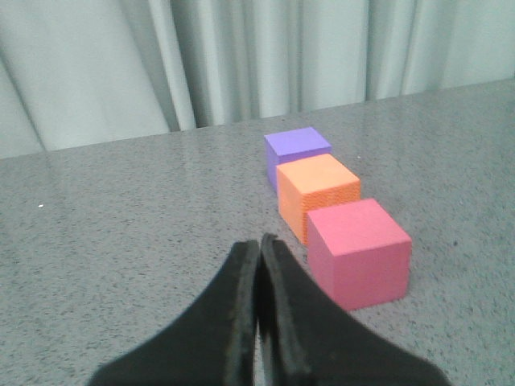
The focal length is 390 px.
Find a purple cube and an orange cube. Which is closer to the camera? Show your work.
Purple cube: at (286, 146), depth ≈ 43.9 cm
Orange cube: at (314, 182), depth ≈ 36.4 cm
Compare the depths: 36.4 < 43.9
Closer: orange cube
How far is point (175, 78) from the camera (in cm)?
63.0
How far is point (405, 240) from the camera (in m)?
0.282
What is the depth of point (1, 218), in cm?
47.5
